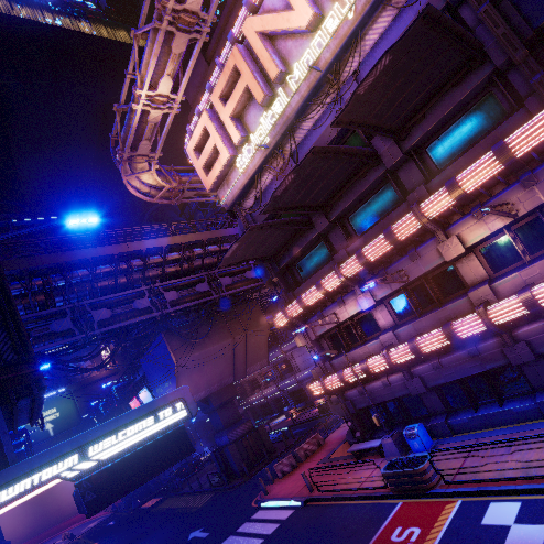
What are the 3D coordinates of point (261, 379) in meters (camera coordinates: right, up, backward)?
(-1.52, -17.76, -57.67)

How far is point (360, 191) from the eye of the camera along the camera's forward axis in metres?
16.4

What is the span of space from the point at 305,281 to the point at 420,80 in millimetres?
11980

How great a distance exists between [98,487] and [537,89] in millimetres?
16104

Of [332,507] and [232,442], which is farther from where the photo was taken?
[232,442]

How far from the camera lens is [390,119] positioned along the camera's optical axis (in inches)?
524

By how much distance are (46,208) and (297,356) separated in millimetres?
64525

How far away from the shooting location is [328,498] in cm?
1623

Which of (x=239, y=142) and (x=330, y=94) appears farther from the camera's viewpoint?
(x=239, y=142)

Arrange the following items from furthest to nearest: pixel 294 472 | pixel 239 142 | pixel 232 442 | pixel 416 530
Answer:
pixel 232 442
pixel 294 472
pixel 239 142
pixel 416 530

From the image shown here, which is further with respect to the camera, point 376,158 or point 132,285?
point 132,285

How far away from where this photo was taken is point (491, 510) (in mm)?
9593

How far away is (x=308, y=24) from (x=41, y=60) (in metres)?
69.0

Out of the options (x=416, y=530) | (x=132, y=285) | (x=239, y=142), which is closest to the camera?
(x=416, y=530)

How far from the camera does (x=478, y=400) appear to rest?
48.1ft

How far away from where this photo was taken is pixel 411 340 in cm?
1498

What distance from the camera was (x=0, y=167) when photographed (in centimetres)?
6505

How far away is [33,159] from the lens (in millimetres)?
78584

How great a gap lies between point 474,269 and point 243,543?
55.5 ft

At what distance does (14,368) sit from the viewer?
9342mm

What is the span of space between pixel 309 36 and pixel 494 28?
7.44 metres

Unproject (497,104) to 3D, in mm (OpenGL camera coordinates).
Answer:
(8119, 6023, -12220)

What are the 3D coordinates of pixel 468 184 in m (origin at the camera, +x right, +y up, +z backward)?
(7.01, 3.10, -12.06)
